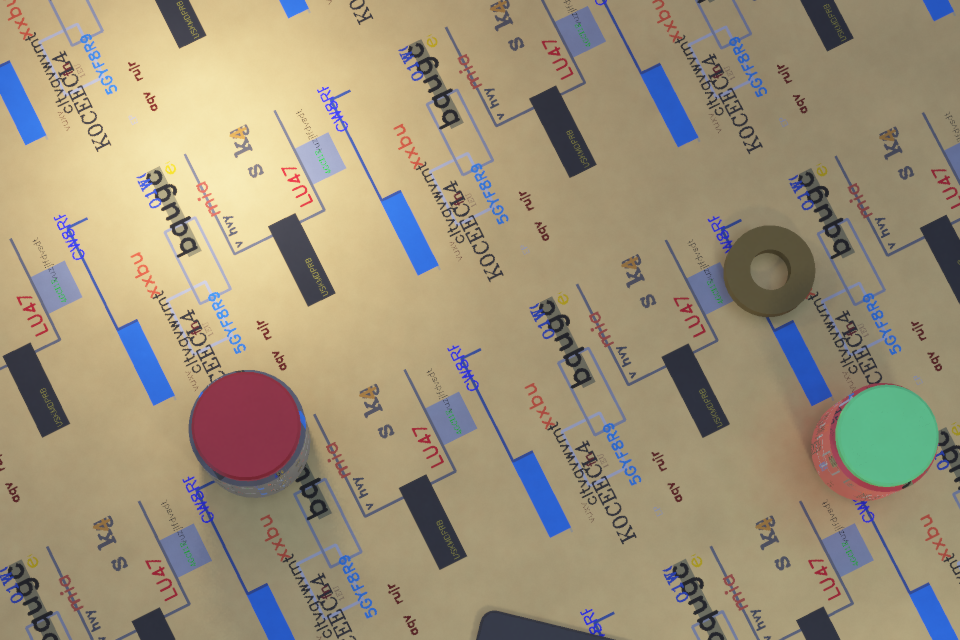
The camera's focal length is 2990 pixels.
[request] Compute the norm of the vector from pixel (104, 630) to the jar at (250, 433).
[reply] Looks like 0.23 m.
[request] Distance of the jar at (250, 433) from the lens?
[reply] It's roughly 2.18 m from the lens.
[request] Guess how far pixel (906, 339) is from the lens.
[reply] The camera is 2.35 m from pixel (906, 339).
